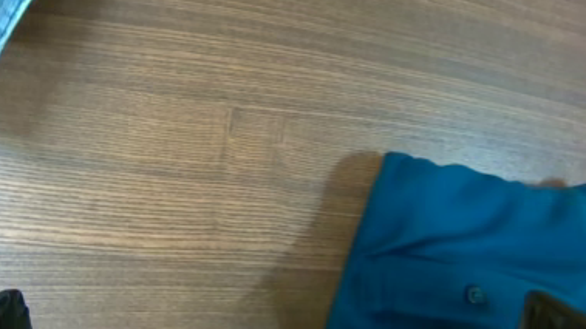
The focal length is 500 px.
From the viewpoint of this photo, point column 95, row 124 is 300 mm away.
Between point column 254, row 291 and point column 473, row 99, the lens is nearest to point column 254, row 291.
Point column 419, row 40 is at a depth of 384 mm.
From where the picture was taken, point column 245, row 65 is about 334 mm away.
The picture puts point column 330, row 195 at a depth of 355 mm.
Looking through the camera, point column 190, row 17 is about 321 mm away.
